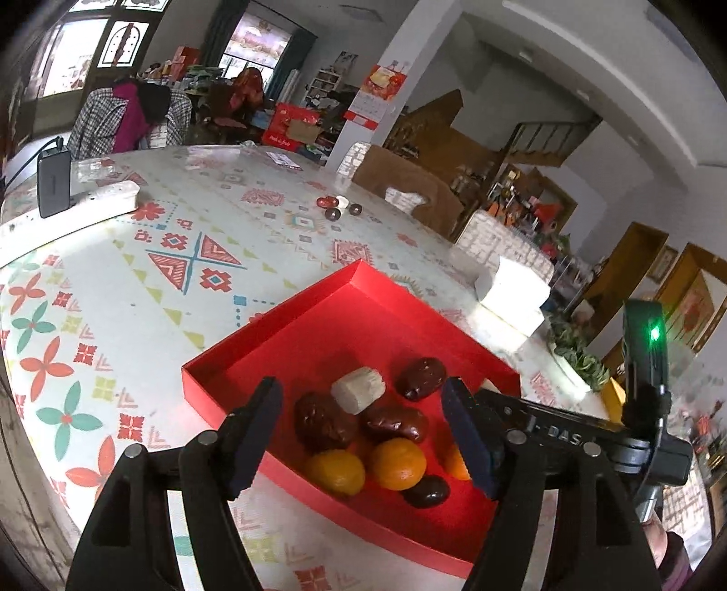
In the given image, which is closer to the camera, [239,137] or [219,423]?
[219,423]

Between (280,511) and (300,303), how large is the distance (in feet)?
0.520

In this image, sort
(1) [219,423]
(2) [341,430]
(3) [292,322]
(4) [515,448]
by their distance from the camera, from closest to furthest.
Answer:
(4) [515,448] < (1) [219,423] < (2) [341,430] < (3) [292,322]

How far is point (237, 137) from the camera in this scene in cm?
259.7

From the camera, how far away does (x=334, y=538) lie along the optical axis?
11.8 centimetres

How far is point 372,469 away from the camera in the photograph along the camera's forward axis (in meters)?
0.149

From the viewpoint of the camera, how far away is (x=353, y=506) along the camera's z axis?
13.6 centimetres

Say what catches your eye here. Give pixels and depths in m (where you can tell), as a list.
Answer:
- white power strip (91, 200)
- power bank (53, 184)
- white chunk (359, 390): 0.181 m
- red tray (214, 378): 0.160 m

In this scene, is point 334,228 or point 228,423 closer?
point 228,423

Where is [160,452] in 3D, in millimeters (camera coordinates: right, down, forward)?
(-65, 47, 63)

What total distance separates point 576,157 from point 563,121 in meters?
0.671

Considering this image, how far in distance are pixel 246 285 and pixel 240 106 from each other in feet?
11.575

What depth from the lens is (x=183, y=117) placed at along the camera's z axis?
0.674 m

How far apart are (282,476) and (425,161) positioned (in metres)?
4.012

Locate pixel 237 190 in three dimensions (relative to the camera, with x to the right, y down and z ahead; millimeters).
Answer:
(-205, -190, 399)

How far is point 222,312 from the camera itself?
210 millimetres

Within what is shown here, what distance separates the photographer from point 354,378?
188 mm

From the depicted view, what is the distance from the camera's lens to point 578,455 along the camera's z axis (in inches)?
2.39
